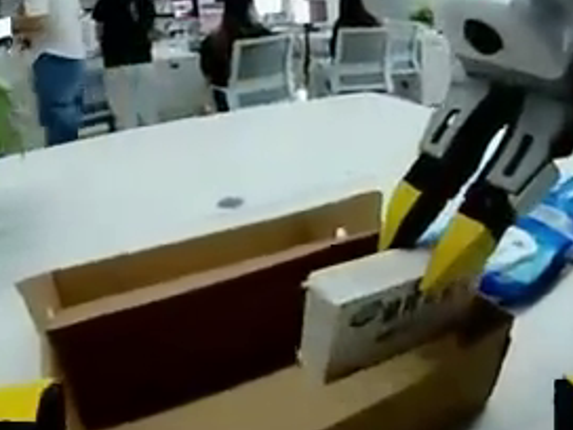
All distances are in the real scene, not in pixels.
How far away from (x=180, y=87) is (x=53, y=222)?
105.10 inches

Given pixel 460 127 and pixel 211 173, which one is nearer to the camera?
pixel 460 127

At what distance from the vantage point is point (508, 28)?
0.180 m

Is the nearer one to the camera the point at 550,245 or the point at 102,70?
the point at 550,245

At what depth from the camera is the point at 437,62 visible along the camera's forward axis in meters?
4.237

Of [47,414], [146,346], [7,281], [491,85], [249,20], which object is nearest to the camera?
[47,414]

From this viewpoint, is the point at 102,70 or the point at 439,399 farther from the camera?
the point at 102,70

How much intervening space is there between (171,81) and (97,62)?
1.859 ft

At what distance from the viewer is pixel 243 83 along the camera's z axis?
2.782 m

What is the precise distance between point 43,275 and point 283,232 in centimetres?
26.9

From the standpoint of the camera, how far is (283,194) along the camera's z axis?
68.7cm

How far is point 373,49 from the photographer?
3.197 m

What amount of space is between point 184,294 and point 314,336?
129mm

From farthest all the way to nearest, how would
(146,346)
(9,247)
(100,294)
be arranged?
1. (9,247)
2. (100,294)
3. (146,346)

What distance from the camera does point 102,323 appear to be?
0.292 m

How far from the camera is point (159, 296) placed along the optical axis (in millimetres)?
312

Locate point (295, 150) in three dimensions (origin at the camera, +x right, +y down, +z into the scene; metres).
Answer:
(0.018, -0.127, 0.877)

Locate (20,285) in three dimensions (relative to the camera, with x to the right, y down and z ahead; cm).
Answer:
(-19.1, 5.3, 27.6)

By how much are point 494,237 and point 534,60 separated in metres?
0.093

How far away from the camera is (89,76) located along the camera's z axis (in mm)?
2840

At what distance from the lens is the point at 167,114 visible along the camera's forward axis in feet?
10.276

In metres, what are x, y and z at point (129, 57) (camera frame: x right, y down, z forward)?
(-1.033, -1.004, 2.647)

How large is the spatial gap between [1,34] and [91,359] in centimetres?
627.2
